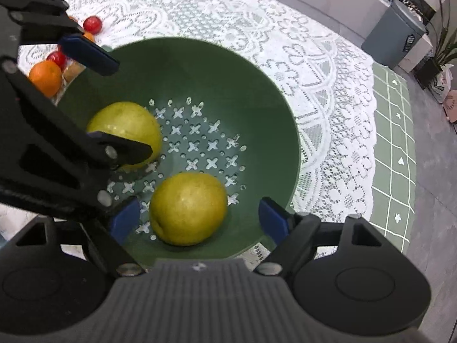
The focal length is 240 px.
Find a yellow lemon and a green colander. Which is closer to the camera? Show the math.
Yellow lemon: at (188, 207), depth: about 16.6 cm
Green colander: at (227, 123), depth: about 25.9 cm
Compare the depths: 16.6 < 25.9
Closer to the camera: yellow lemon
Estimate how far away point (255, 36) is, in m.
0.349
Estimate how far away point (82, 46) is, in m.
0.137
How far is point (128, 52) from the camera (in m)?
0.205
